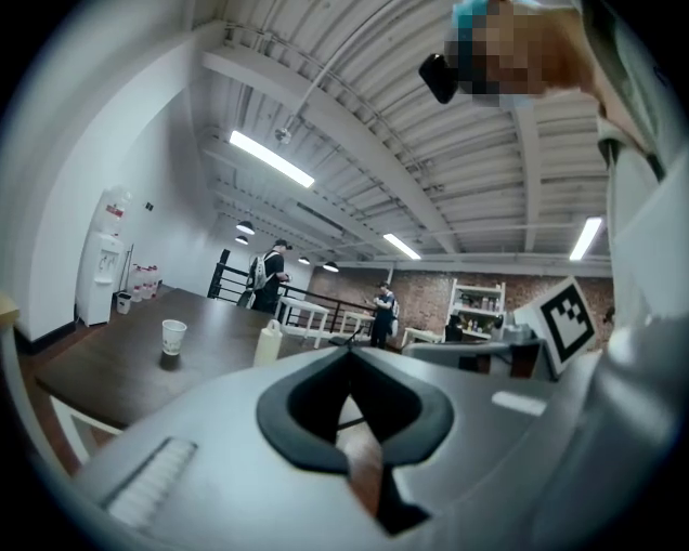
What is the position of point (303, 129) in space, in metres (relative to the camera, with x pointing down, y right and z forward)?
(-1.882, -0.530, 1.629)

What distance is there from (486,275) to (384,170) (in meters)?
3.118

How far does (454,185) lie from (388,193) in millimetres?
1054

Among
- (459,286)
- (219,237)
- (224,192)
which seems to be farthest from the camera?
(219,237)

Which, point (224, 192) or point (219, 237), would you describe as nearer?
point (224, 192)

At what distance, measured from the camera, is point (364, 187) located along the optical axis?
255.3cm

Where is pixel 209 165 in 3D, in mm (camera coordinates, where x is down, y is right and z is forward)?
(-2333, -2896, 2462)

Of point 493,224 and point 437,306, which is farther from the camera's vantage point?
point 437,306

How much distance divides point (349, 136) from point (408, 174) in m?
1.004

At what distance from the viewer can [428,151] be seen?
59.36 inches

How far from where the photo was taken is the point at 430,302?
3737mm

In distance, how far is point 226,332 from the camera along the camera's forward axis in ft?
2.126

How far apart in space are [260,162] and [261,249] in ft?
11.984

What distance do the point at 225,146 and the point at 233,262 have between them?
13.043 ft

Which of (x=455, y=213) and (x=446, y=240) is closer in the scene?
(x=455, y=213)

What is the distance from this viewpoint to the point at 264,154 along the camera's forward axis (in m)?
1.505

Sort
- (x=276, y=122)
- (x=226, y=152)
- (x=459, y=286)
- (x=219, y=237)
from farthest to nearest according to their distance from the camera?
(x=219, y=237) > (x=459, y=286) > (x=226, y=152) > (x=276, y=122)

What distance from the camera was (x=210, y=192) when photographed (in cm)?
331.8

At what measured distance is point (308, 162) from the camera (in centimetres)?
226.0

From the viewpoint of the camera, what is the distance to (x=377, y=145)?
1582 mm

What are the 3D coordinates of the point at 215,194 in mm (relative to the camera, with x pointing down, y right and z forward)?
(-2345, -3800, 3723)

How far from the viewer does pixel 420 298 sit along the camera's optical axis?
3.976 meters

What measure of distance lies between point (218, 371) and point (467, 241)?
163.89 inches
